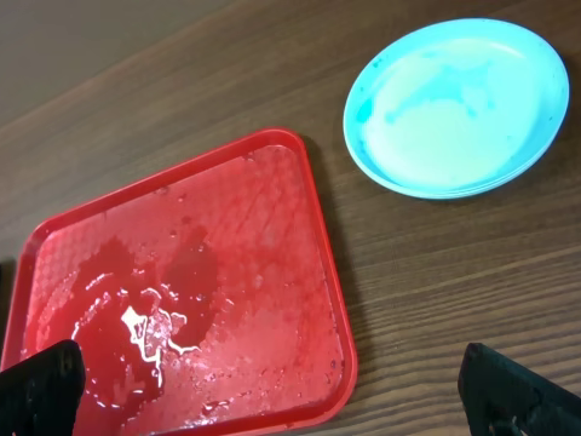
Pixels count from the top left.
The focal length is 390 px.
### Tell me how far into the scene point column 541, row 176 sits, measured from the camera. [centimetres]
33.0 cm.

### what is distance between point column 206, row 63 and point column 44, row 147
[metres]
0.307 m.

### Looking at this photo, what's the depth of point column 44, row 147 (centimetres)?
61.8 cm.

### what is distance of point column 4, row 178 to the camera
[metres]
0.623 m.

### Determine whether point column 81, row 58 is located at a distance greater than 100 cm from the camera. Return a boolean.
False

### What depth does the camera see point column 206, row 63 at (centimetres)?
55.4 cm.

